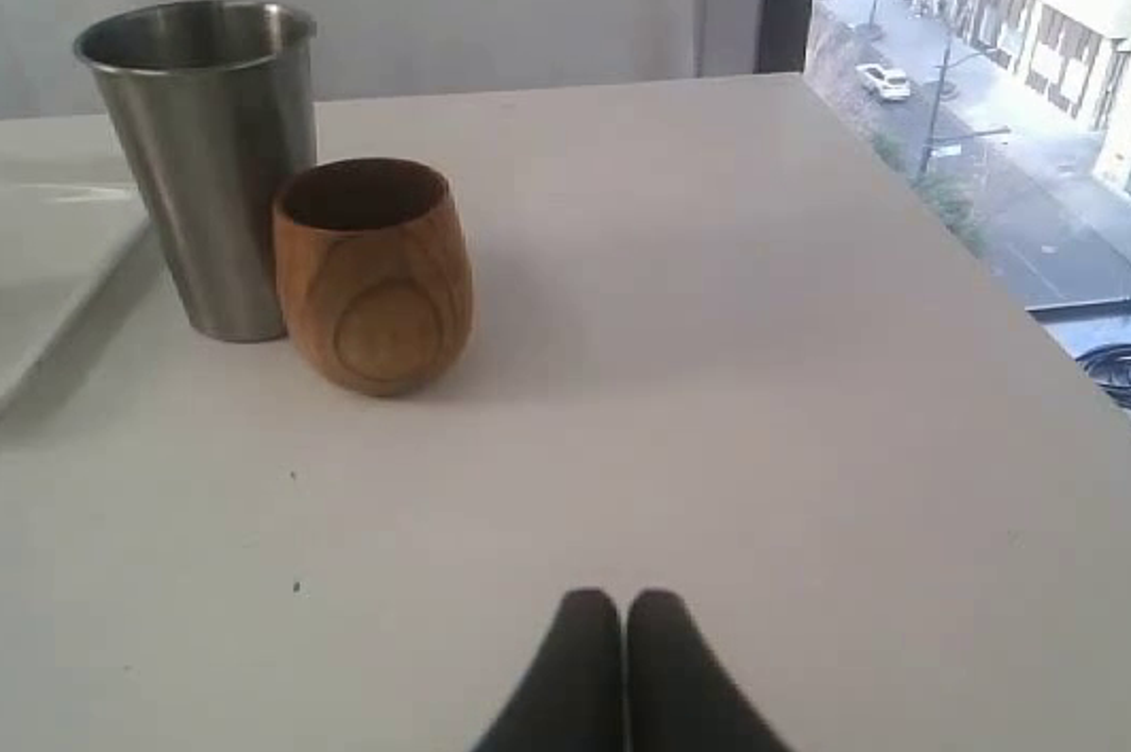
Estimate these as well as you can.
**Question:** I'm about to grab the wooden cup. How wide is it, in centimetres?
**Answer:** 7.3 cm.

**Question:** What's the camera depth reading for the wooden cup, in centimetres?
**Answer:** 38.2 cm.

